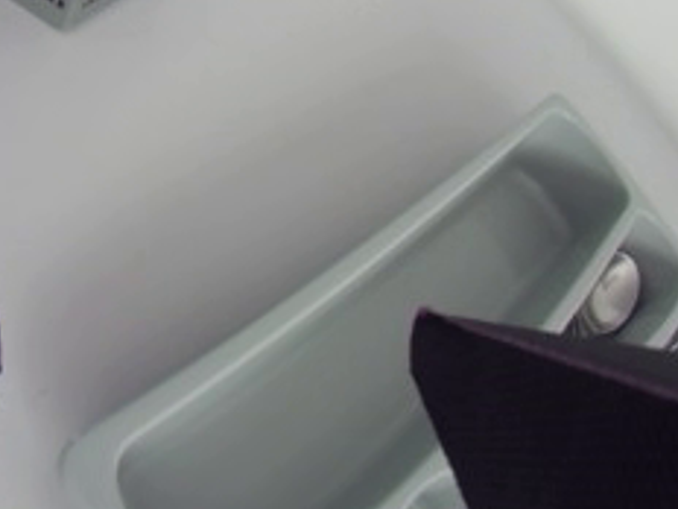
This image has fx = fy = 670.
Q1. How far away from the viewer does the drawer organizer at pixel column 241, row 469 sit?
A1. 254 mm

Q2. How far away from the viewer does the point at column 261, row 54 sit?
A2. 375 mm

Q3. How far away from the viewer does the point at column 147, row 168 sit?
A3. 299 mm

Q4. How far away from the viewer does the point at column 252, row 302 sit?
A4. 295 mm

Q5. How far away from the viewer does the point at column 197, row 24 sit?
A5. 362 mm

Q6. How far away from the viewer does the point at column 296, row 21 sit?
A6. 406 mm

